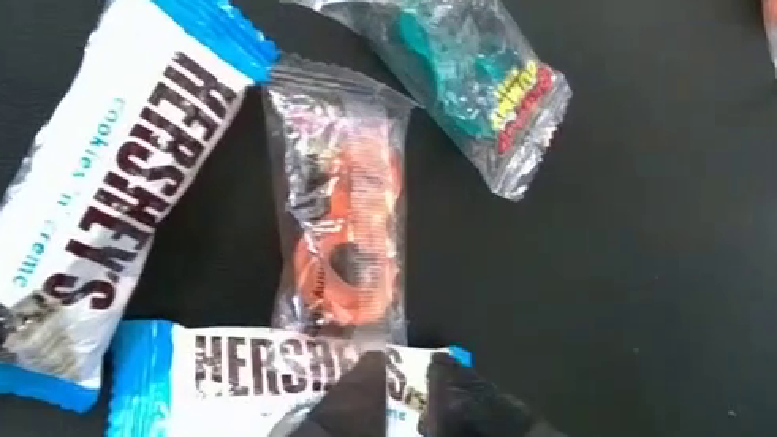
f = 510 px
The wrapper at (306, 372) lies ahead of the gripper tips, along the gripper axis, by 1cm.
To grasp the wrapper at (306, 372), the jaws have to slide left.
